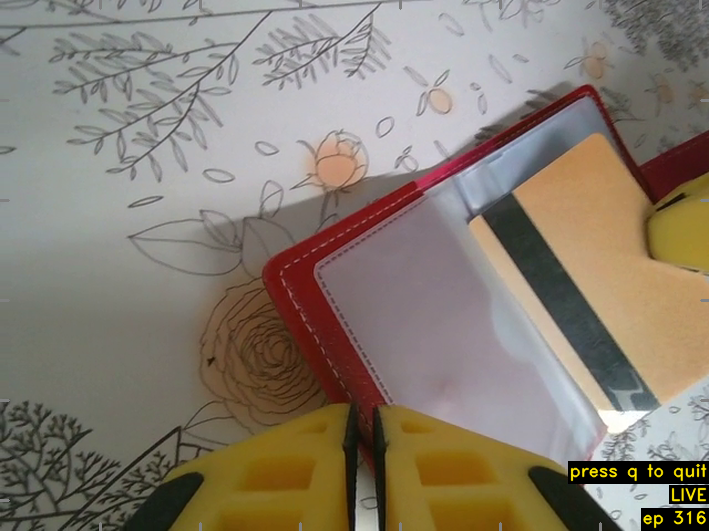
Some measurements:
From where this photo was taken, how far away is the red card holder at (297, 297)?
It's roughly 97 mm from the lens.
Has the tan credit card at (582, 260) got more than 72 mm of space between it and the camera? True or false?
True.
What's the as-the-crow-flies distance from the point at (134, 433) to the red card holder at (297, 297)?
Just about 46 mm.
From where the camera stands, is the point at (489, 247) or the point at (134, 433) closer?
Looks like the point at (134, 433).
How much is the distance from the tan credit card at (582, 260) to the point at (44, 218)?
~148 mm
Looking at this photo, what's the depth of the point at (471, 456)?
Depth: 67 mm.
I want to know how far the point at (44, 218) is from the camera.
Its depth is about 95 mm.
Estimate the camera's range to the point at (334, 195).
About 125 mm from the camera.
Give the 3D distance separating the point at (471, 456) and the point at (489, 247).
~80 mm
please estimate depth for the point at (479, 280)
Depth: 129 mm.
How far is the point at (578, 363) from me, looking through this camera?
The depth is 136 mm.
